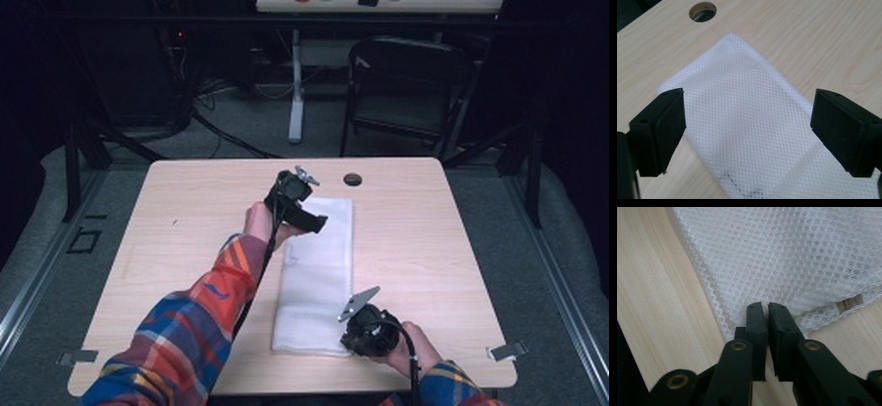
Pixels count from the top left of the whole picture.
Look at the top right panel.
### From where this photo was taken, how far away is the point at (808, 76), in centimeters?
around 25.9 centimeters

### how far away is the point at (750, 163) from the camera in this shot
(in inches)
around 8.3 inches

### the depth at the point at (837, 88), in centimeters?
around 25.2 centimeters

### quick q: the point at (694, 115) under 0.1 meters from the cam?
no

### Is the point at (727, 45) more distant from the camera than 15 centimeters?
yes

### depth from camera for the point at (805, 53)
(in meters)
around 0.274 meters

